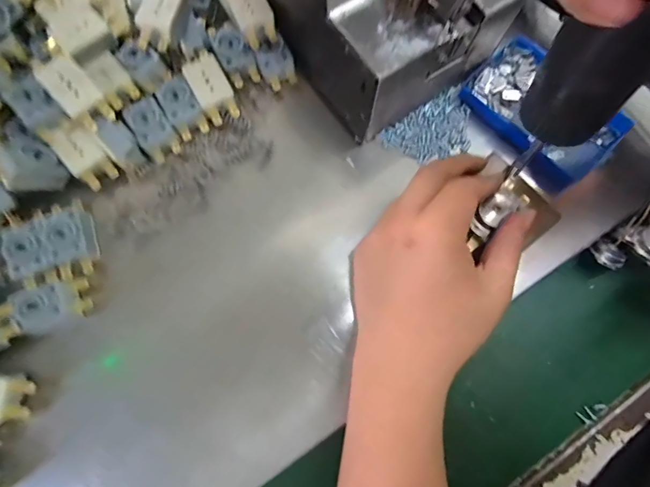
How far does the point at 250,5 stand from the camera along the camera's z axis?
11.19 inches

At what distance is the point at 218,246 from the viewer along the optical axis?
1.394ft

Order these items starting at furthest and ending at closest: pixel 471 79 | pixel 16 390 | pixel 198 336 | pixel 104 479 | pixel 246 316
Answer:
1. pixel 246 316
2. pixel 198 336
3. pixel 471 79
4. pixel 104 479
5. pixel 16 390

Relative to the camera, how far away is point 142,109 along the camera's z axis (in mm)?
281

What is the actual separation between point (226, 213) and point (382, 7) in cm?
27.6

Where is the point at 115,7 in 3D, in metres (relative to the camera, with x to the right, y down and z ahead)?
(-0.169, -0.190, 0.302)

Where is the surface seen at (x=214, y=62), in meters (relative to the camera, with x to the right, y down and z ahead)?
(-0.084, -0.138, 0.287)

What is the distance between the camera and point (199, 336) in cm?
37.5

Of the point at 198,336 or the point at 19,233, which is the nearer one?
the point at 19,233

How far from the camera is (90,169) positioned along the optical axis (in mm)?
276

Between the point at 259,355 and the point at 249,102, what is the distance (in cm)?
24.9

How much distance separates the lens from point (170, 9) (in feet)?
0.875

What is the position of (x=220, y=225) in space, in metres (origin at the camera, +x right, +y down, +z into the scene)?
(-0.119, -0.021, 0.430)

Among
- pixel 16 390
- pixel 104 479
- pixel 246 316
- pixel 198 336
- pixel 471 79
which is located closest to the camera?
pixel 16 390

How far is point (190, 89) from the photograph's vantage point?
28.6 centimetres

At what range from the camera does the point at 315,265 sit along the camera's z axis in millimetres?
459

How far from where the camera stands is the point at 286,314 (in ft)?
1.418

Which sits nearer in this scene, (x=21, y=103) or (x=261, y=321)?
(x=21, y=103)

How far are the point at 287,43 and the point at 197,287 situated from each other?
253 mm

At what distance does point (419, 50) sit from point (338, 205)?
9.86 inches

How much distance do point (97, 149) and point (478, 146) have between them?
0.288 meters

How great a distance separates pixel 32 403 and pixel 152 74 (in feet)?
0.800
